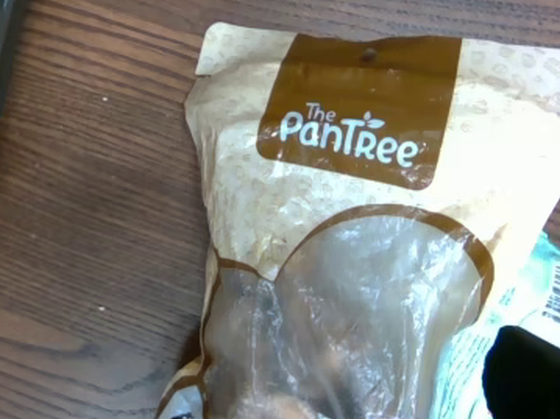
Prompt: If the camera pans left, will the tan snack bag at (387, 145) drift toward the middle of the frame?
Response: no

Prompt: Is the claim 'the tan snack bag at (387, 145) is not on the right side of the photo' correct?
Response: no

